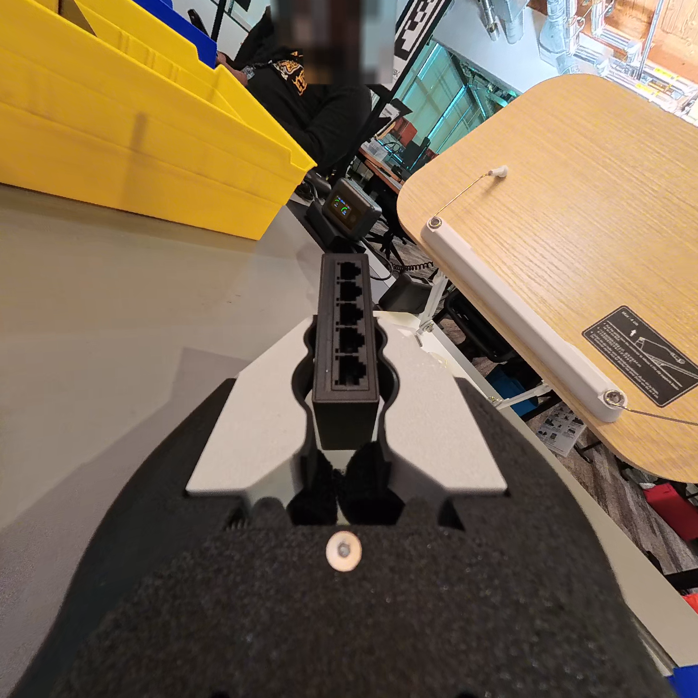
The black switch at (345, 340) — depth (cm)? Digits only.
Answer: 12
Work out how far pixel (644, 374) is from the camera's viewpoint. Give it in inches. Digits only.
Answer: 8
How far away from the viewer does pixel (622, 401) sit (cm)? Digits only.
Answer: 19
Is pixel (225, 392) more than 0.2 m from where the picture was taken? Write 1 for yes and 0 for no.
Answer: 0
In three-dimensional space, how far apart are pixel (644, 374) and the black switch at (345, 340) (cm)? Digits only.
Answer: 23
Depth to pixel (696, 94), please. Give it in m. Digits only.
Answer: 3.08
